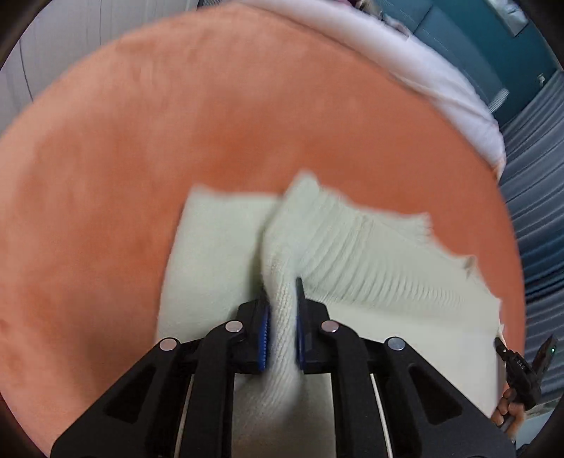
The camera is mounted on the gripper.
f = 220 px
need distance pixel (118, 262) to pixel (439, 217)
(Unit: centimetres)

It comes to 34.9 cm.

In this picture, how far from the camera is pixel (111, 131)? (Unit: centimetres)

Looks like 11.8 cm.

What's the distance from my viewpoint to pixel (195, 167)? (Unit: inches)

5.4 in or so.

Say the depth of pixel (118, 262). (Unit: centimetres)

I'd say 9.5 cm.

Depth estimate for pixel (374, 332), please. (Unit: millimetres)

139 mm, roughly.

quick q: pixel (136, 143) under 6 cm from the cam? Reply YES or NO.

NO

